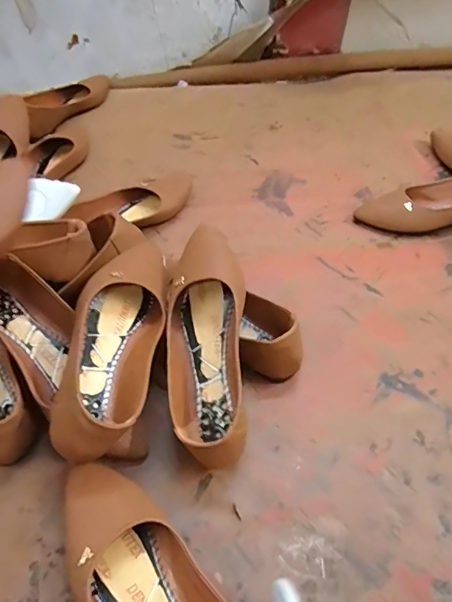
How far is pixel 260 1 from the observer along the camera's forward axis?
2.794 feet

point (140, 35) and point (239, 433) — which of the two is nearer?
point (239, 433)

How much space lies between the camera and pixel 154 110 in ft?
2.831

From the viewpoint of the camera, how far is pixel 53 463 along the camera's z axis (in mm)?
416

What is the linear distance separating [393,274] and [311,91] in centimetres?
52.3

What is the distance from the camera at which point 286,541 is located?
38.3 cm

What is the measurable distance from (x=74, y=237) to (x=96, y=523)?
289 mm

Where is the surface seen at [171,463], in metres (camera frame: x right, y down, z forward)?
(-0.053, 0.158, 0.423)

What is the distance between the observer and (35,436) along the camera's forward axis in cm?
43.2

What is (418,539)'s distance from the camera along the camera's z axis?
38.8cm

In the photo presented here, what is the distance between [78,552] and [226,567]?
0.122 meters

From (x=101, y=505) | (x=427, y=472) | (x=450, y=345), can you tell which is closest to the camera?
(x=101, y=505)

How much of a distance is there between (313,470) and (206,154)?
575 millimetres

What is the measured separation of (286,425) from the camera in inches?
17.89

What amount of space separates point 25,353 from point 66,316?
54 mm

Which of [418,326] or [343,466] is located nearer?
[343,466]

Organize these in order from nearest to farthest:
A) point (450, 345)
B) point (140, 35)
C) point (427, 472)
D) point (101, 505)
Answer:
point (101, 505) → point (427, 472) → point (450, 345) → point (140, 35)

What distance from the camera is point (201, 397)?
1.451ft

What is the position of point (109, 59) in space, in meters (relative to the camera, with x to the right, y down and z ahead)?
(-0.246, -0.508, 0.917)

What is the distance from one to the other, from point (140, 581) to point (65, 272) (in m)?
0.313

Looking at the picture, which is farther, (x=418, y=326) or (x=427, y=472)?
(x=418, y=326)

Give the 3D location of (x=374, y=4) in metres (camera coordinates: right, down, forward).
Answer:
(0.296, -0.591, 0.868)

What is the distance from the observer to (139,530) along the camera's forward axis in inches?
15.00
